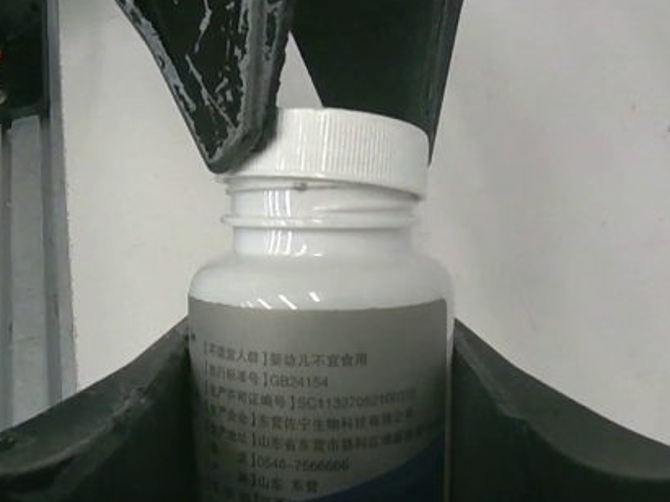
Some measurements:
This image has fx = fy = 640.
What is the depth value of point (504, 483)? 3.5 inches
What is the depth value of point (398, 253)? 4.3 inches
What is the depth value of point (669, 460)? 2.7 inches
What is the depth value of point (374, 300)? 3.9 inches
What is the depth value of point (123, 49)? 19.7 inches
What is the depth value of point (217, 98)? 4.0 inches
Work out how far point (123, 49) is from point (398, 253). 18.1 inches
